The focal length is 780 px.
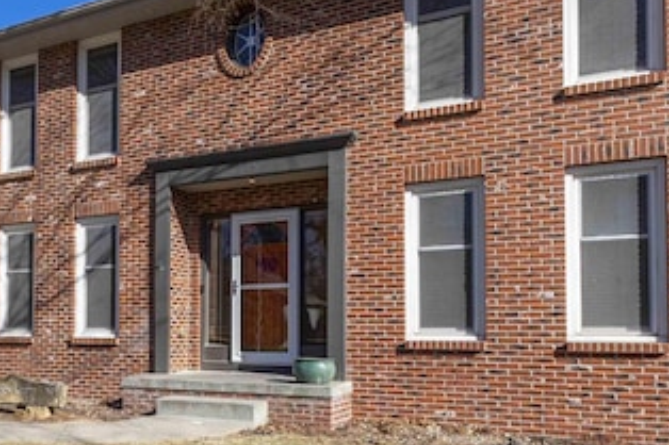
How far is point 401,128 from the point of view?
9198 millimetres

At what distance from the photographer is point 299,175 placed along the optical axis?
10.0m

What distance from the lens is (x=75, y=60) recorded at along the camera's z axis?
11.9 m

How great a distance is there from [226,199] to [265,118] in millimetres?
1397

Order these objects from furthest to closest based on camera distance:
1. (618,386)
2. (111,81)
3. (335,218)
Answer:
(111,81) → (335,218) → (618,386)

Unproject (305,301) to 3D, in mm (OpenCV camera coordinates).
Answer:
(-397, 1036, 10256)

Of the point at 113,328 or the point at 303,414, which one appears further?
the point at 113,328

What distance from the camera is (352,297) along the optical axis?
9358mm

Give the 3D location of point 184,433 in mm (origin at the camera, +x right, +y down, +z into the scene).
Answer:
(-1606, 2242, 8160)

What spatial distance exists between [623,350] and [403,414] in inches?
95.1

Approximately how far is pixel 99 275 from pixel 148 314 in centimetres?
125

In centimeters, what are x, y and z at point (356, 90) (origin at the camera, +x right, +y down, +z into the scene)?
(25, -161, 949)

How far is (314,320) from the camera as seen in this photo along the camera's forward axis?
33.2 feet

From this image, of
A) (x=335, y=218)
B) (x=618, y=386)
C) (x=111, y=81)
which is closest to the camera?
(x=618, y=386)

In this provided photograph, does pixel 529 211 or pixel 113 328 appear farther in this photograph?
pixel 113 328

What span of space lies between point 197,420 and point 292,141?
3604mm

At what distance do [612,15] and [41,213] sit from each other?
844cm

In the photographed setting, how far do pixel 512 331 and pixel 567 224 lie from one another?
1.25 meters

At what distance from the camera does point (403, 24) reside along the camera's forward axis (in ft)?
30.3

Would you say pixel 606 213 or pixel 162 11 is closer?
pixel 606 213

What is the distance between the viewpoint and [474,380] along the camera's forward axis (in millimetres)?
8577

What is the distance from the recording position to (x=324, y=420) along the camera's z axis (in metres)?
8.58

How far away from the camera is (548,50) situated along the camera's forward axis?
850 centimetres
